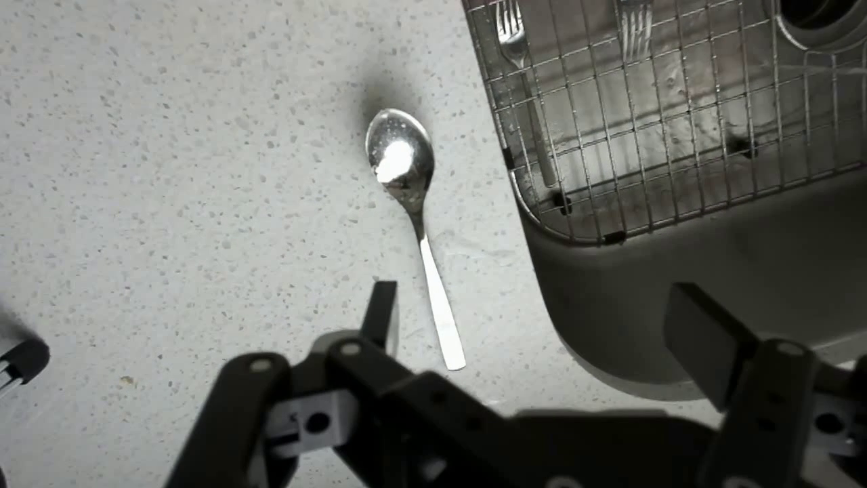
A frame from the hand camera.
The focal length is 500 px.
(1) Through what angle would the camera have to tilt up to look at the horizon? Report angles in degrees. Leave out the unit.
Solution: 68
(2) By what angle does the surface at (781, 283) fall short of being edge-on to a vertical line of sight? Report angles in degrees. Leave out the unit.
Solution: 1
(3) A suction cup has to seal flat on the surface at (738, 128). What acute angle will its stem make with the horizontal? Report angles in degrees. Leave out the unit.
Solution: 88
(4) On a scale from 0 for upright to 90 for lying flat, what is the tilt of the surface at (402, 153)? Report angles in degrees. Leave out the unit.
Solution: 86
